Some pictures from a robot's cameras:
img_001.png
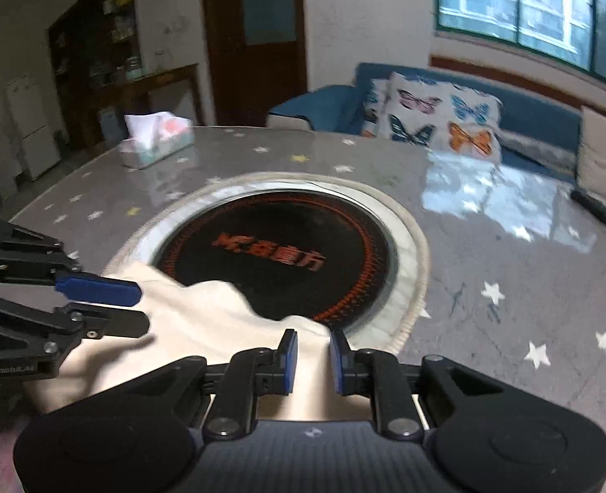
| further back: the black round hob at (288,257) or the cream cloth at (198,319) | black round hob |
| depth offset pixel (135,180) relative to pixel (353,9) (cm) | -104 |
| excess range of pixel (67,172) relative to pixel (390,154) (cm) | 233 |
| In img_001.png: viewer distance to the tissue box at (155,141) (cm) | 48 |
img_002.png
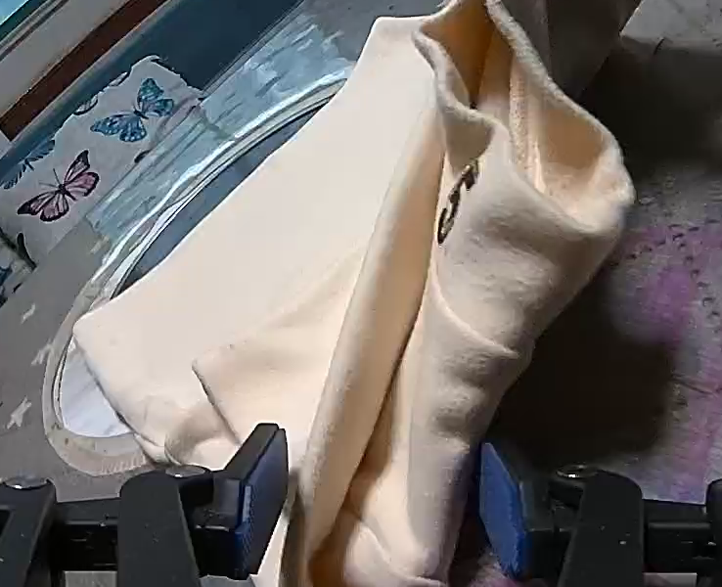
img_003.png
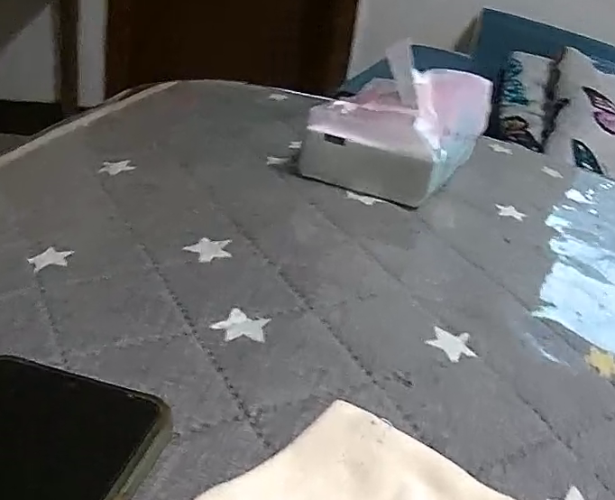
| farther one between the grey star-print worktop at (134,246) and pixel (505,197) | pixel (505,197) |
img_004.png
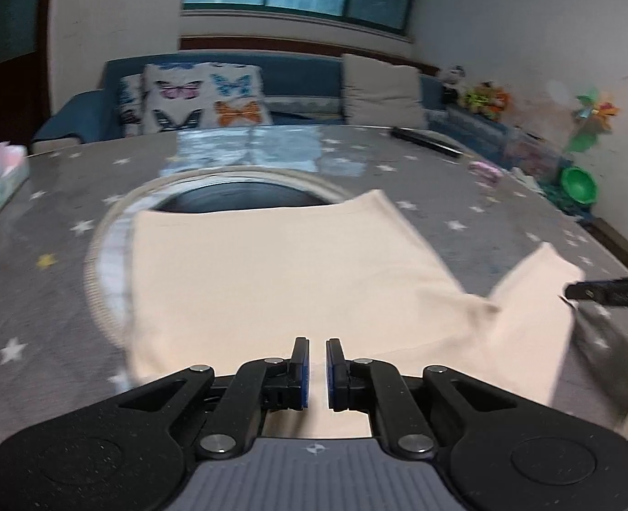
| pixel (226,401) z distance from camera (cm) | 8 |
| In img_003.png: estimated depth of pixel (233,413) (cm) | 23 |
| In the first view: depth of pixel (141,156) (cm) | 47 |
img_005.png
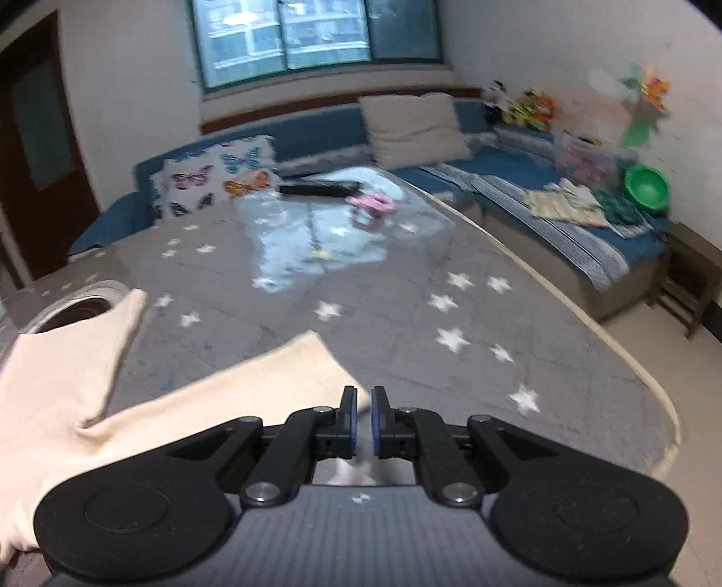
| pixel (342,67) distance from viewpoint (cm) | 211 |
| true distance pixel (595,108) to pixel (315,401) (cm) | 201 |
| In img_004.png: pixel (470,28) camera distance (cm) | 202 |
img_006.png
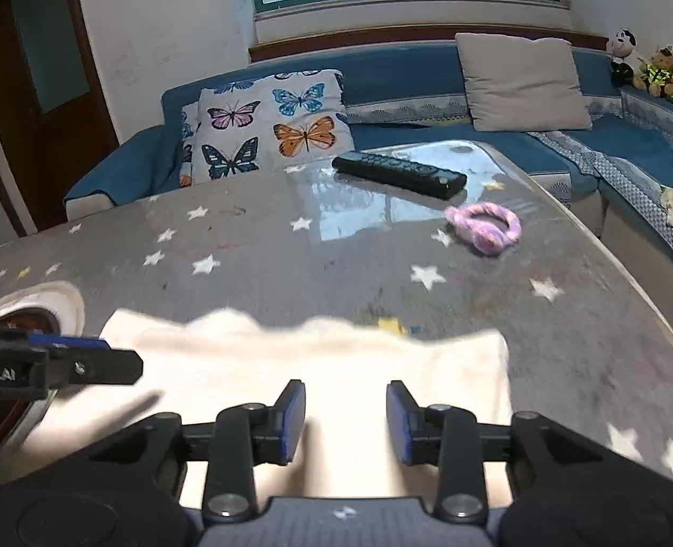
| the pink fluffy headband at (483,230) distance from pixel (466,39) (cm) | 163 |
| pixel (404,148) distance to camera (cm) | 51 |
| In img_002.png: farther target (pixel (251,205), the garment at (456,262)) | pixel (251,205) |
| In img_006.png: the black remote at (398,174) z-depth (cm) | 41 |
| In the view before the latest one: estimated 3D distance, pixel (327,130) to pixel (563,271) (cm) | 145 |
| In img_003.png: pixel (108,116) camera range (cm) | 52 |
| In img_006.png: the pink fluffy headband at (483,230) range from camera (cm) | 29 |
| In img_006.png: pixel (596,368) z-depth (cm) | 19 |
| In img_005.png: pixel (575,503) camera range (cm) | 4 |
